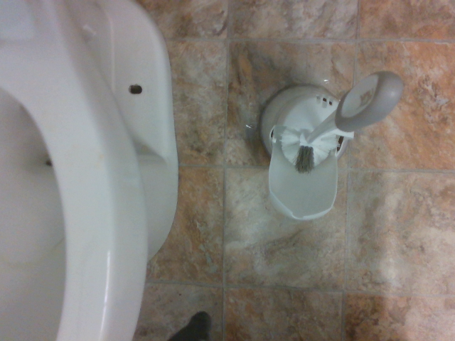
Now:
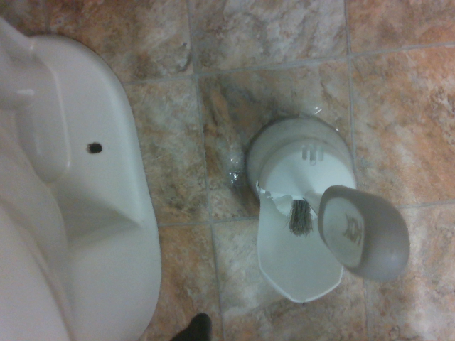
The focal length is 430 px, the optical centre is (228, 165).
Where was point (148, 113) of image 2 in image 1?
[184, 67]
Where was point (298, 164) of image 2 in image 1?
[313, 106]
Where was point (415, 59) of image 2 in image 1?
[409, 49]
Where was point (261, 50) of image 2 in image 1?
[286, 25]
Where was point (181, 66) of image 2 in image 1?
[217, 30]
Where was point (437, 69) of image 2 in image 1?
[426, 60]
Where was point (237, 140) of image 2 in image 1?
[255, 99]
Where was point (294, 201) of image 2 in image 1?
[301, 146]
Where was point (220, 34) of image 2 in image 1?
[254, 7]
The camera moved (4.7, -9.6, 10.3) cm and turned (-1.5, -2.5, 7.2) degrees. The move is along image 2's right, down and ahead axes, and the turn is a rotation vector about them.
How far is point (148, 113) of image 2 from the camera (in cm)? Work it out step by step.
In image 1: (184, 67)
Lens distortion: small
With the camera's turn undone = (184, 67) rotated by (1.5, 2.5, -7.2) degrees = (190, 61)
Parallax in y = 61 - 113 = -52 px
Pixels from centre = 61 - 165 = -104 px
Depth = (focal length * move down - pixels from centre * move ahead) / parallax = (430 * (-9.6) - (-104) * 10.3) / (-52) = (-4128 - (-1071.2)) / (-52) = -3056.8 / (-52) = 58.8 cm
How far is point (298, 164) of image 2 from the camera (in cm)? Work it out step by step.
In image 1: (313, 106)
Lens distortion: small
With the camera's turn undone = (313, 106) rotated by (1.5, 2.5, -7.2) degrees = (324, 82)
Parallax in y = 82 - 164 = -82 px
Pixels from centre = 82 - 165 = -83 px
Depth = (focal length * move down - pixels from centre * move ahead) / parallax = (430 * (-9.6) - (-83) * 10.3) / (-82) = (-4128 - (-854.9)) / (-82) = -3273.1 / (-82) = 39.9 cm
